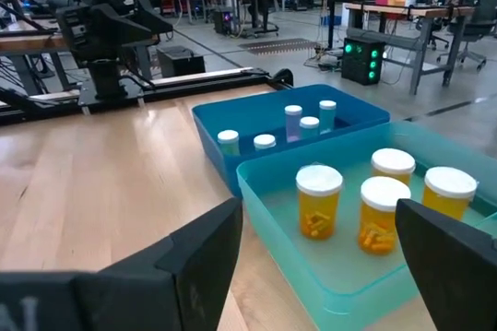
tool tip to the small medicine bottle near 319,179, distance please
185 mm
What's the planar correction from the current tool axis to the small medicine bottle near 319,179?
right 18 mm, down 62 mm
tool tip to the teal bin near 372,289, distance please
115 mm
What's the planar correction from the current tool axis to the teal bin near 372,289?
right 43 mm, down 91 mm
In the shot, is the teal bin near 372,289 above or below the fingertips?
below
